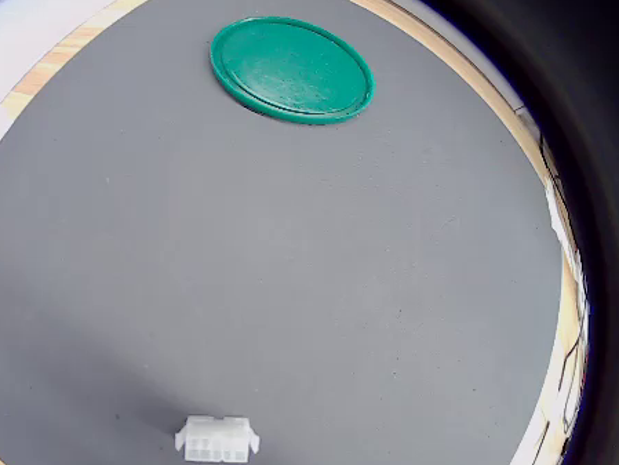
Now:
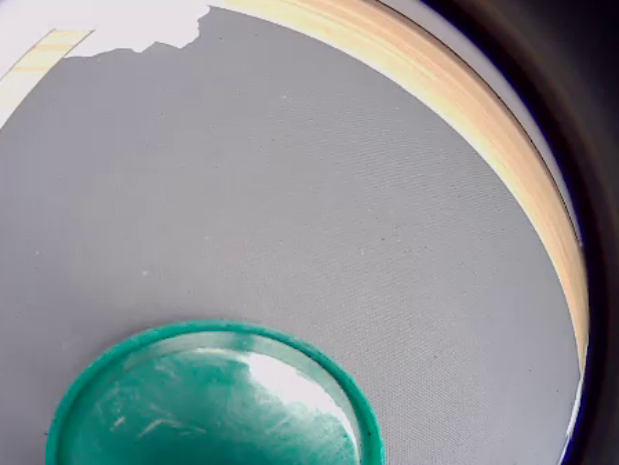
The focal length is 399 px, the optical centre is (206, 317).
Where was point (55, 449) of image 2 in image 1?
[217, 39]
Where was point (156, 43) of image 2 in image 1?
out of view
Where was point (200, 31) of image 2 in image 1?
out of view
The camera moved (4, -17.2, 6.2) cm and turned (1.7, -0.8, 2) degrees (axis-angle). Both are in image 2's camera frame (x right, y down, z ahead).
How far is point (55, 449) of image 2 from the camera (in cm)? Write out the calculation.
Match in image 1: (217, 39)
Lens distortion: too large to triangulate
Depth by eye ≈ 8.6 cm
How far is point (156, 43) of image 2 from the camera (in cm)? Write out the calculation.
Match in image 1: out of view, so can't triangulate
Depth by eye ≈ 9.1 cm
